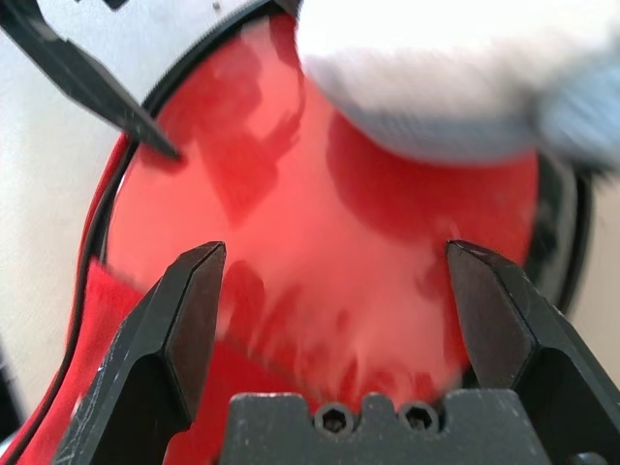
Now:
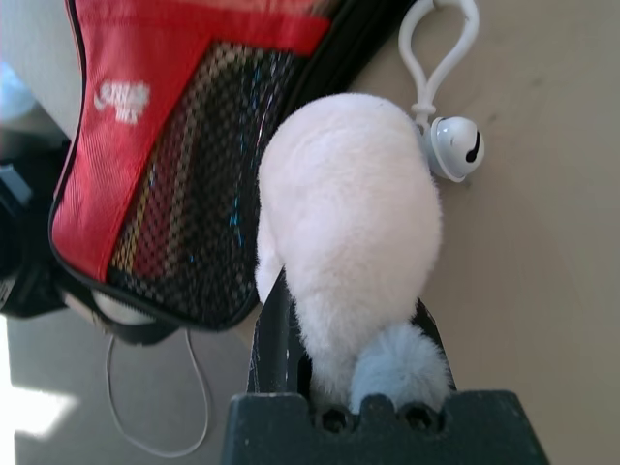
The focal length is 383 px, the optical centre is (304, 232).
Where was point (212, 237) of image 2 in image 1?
out of view
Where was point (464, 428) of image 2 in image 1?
on the gripper
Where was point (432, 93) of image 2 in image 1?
out of view
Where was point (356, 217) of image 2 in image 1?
out of view
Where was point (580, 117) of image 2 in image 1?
out of view
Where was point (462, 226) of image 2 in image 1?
out of view
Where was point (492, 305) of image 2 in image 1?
out of view
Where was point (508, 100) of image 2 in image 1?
out of view
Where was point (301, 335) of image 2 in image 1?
moved
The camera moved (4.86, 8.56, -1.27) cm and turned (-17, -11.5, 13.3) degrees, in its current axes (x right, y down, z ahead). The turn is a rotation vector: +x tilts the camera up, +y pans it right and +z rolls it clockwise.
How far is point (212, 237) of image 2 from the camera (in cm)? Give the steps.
In image 1: out of view, so can't triangulate
Depth by eye ≈ 16.2 cm
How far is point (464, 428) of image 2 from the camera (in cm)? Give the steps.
In image 1: it moves with the camera, so can't triangulate
Depth by eye ≈ 5.6 cm
